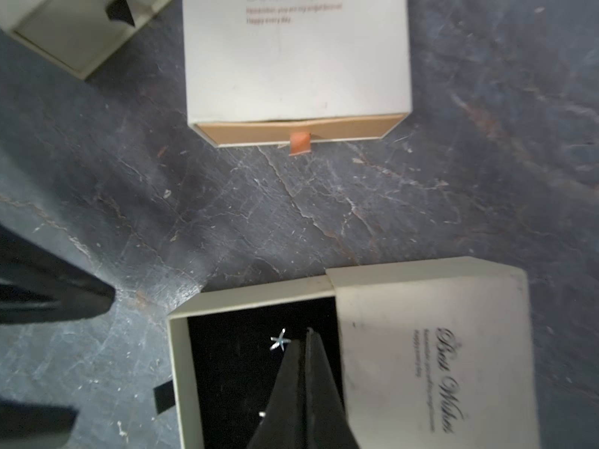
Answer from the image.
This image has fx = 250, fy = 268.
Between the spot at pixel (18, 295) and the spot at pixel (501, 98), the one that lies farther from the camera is the spot at pixel (501, 98).
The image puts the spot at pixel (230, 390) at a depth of 4.8 inches.
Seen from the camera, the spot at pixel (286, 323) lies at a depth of 4.7 inches.
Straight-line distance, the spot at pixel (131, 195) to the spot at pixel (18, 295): 2.6 inches.
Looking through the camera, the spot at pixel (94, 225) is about 5.4 inches away.
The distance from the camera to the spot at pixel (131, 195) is 5.4 inches.
